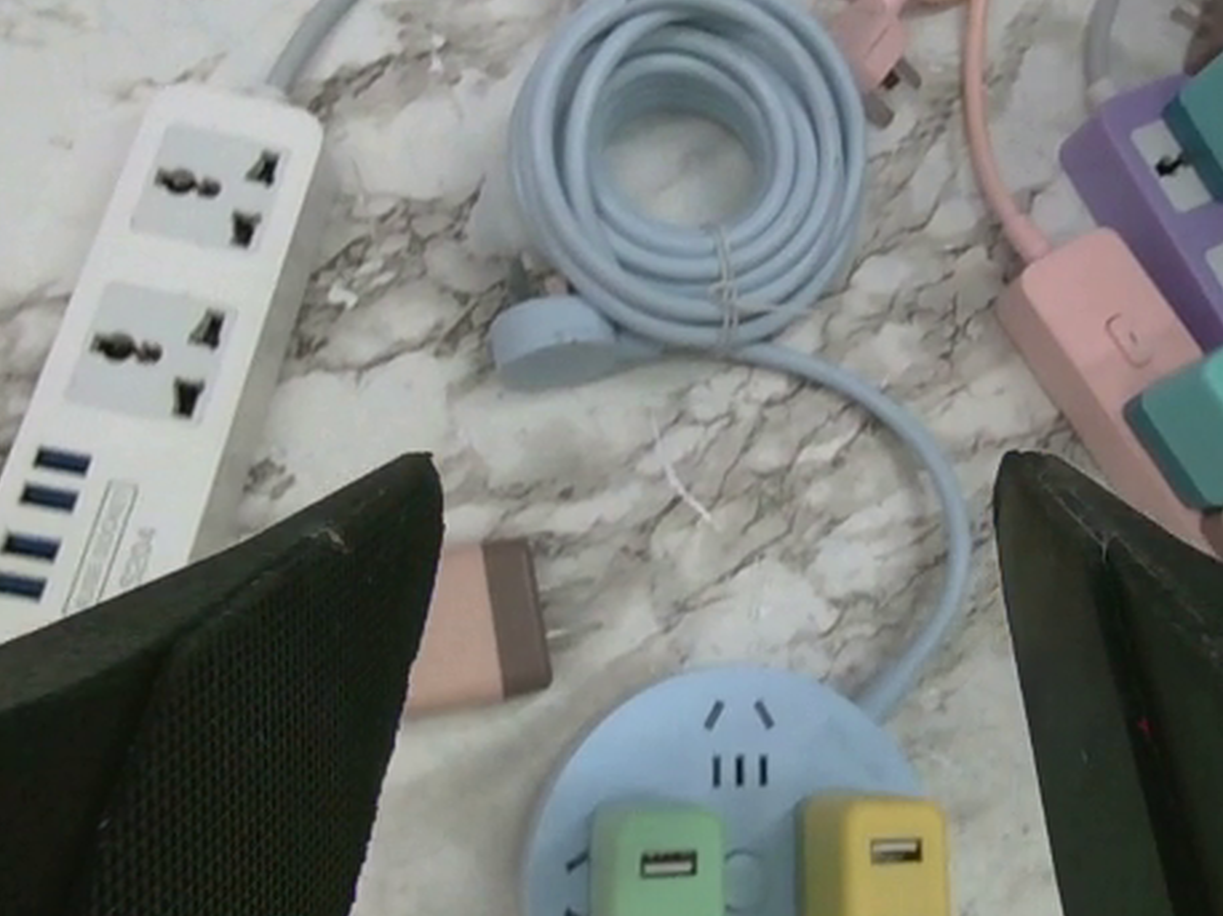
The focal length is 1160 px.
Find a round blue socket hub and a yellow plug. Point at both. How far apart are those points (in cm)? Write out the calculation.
Round blue socket hub: pixel (735, 741), depth ≈ 30.4 cm
Yellow plug: pixel (877, 869), depth ≈ 26.0 cm
Offset across the image ≈ 3.6 cm
Depth offset = 30.4 - 26.0 = 4.4 cm
Total distance = √(offset across the image² + depth offset²) = √(3.6² + 4.4²) = 5.7 cm
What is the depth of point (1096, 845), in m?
0.107
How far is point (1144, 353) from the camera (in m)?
0.374
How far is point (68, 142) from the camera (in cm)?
34.3
